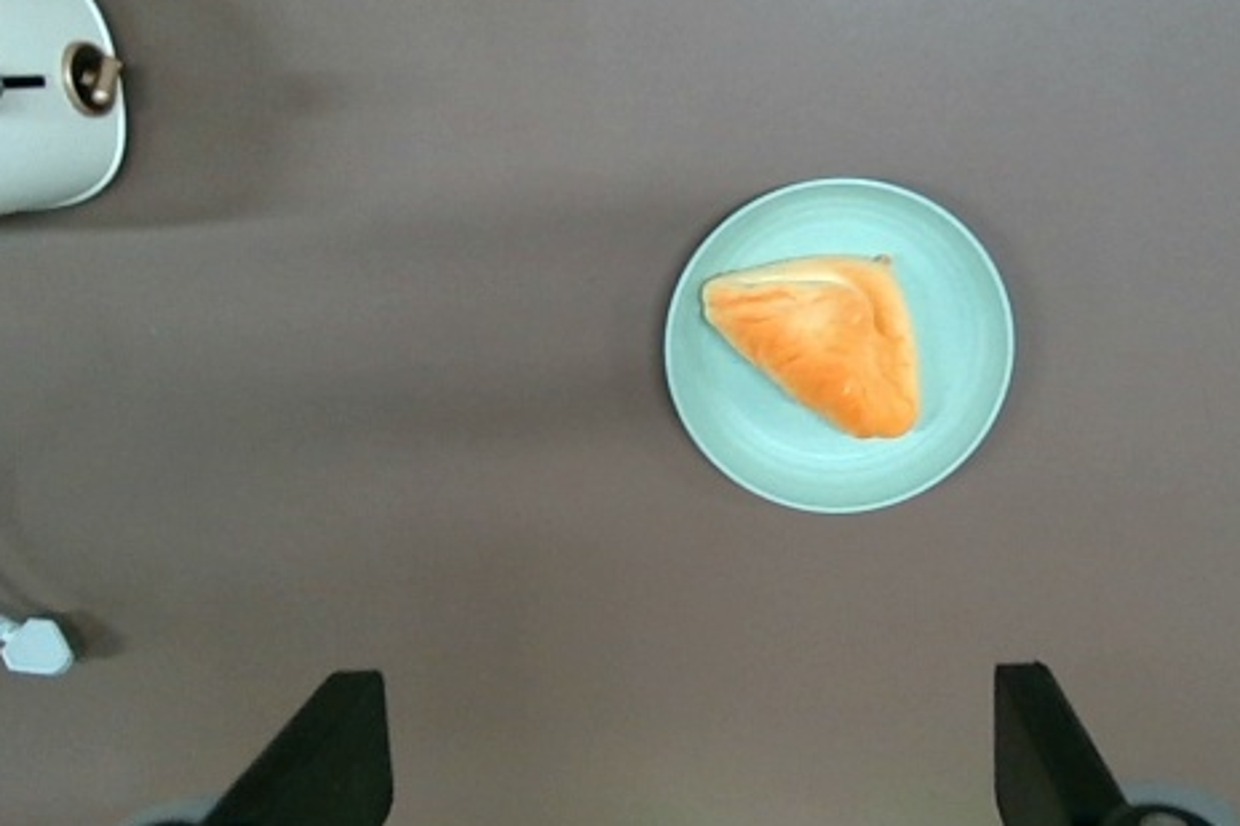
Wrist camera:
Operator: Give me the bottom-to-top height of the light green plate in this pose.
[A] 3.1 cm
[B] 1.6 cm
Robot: B
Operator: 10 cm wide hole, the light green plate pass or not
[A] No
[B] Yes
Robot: A
